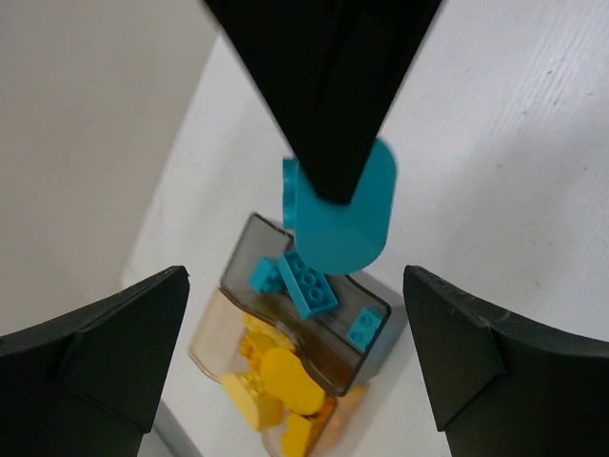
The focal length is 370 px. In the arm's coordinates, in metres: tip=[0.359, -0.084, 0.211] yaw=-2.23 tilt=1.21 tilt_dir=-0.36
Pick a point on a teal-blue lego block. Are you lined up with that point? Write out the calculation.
Teal-blue lego block: at (314, 299)
Where the gripper would land if lowered vertically: (308, 276)
Offset right in the picture ≈ -0.108 m
Offset up in the picture ≈ -0.003 m
Picture right, in the arm's axes = (cos(yaw), sin(yaw)) = (cos(-2.23), sin(-2.23)) = (-0.612, -0.790)
Picture up, in the arm's axes = (-sin(yaw), cos(yaw)) = (0.790, -0.612)
Move = offset right · picture right + offset up · picture up = -0.108 · (-0.612, -0.790) + (-0.003) · (0.790, -0.612) = (0.064, 0.087) m
Goal = tip + move = (0.359, -0.084) + (0.064, 0.087) = (0.423, 0.003) m
Length of the move = √(0.064² + 0.087²) = 0.108 m
Lined up (within 0.02 m)? 0.108 ≥ 0.02, so no
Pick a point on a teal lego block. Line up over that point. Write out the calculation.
Teal lego block: at (265, 280)
Where the gripper would land if lowered vertically: (308, 276)
Offset right in the picture ≈ -0.162 m
Offset up in the picture ≈ 0.017 m
Picture right, in the arm's axes = (cos(yaw), sin(yaw)) = (cos(-2.23), sin(-2.23)) = (-0.612, -0.790)
Picture up, in the arm's axes = (-sin(yaw), cos(yaw)) = (0.790, -0.612)
Move = offset right · picture right + offset up · picture up = -0.162 · (-0.612, -0.790) + 0.017 · (0.790, -0.612) = (0.113, 0.118) m
Goal = tip + move = (0.359, -0.084) + (0.113, 0.118) = (0.472, 0.034) m
Length of the move = √(0.113² + 0.118²) = 0.163 m
Lined up to begin with (within 0.02 m)? 0.163 ≥ 0.02, so no
